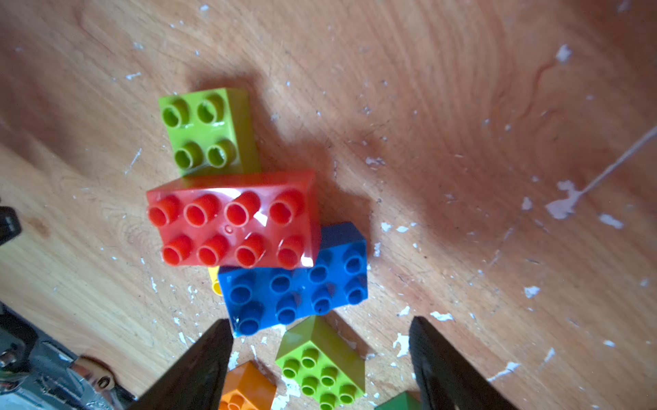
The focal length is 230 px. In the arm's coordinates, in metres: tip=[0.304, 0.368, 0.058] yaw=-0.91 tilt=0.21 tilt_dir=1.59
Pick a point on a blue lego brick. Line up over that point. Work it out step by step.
Blue lego brick: pixel (270, 296)
Where the gripper would land: (327, 308)
Gap right in the image ≈ -0.026 m
Gap up in the image ≈ 0.005 m
Image right, in the arm's axes = (cos(yaw), sin(yaw)) = (cos(-0.91), sin(-0.91)) = (0.614, -0.790)
Image up, in the arm's axes = (-sin(yaw), cos(yaw)) = (0.790, 0.614)
Move = gap right × image right + gap up × image up = -0.026 × (0.614, -0.790) + 0.005 × (0.790, 0.614) = (-0.012, 0.024) m
New position = tip + move = (0.304, 0.368) + (-0.012, 0.024) = (0.292, 0.392) m
Distance to move = √((-0.012)² + 0.024²) = 0.027 m
Lined up before moving (within 0.02 m)? 0.027 ≥ 0.02, so no
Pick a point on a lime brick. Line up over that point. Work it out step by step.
Lime brick: pixel (206, 118)
Where the gripper would land: (327, 308)
Gap right in the image ≈ -0.053 m
Gap up in the image ≈ 0.077 m
Image right, in the arm's axes = (cos(yaw), sin(yaw)) = (cos(-0.91), sin(-0.91)) = (0.614, -0.790)
Image up, in the arm's axes = (-sin(yaw), cos(yaw)) = (0.790, 0.614)
Move = gap right × image right + gap up × image up = -0.053 × (0.614, -0.790) + 0.077 × (0.790, 0.614) = (0.028, 0.089) m
New position = tip + move = (0.304, 0.368) + (0.028, 0.089) = (0.332, 0.457) m
Distance to move = √(0.028² + 0.089²) = 0.093 m
Lined up before moving (within 0.02 m)? 0.093 ≥ 0.02, so no
